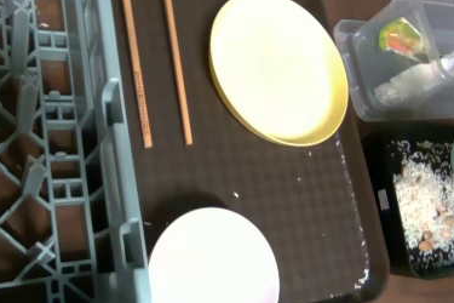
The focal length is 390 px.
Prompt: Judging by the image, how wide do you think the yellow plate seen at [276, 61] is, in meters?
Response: 0.186 m

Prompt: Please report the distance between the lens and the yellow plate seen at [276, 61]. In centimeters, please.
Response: Depth: 44.5 cm.

